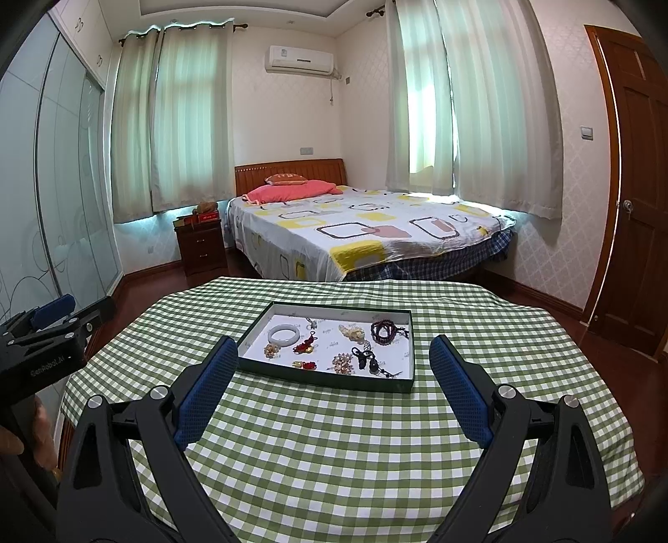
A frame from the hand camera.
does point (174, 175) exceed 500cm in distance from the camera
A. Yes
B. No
B
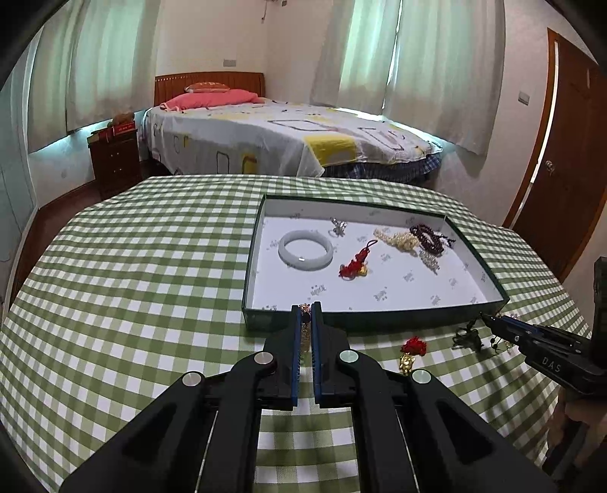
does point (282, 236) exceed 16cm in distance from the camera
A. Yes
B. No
A
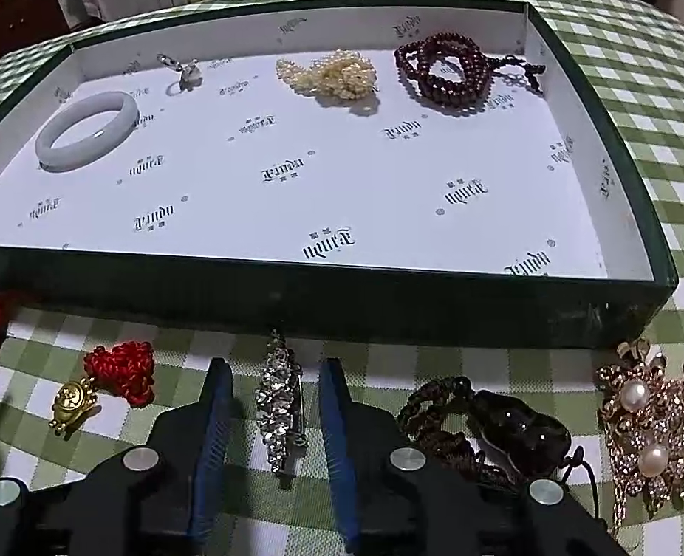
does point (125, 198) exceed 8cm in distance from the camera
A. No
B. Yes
B
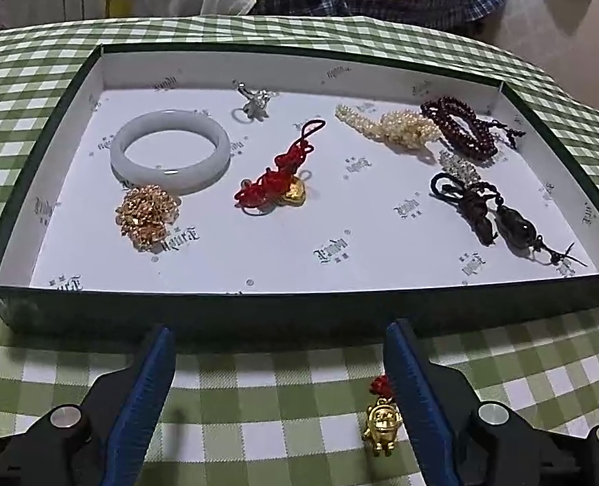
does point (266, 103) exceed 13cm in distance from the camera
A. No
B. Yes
B
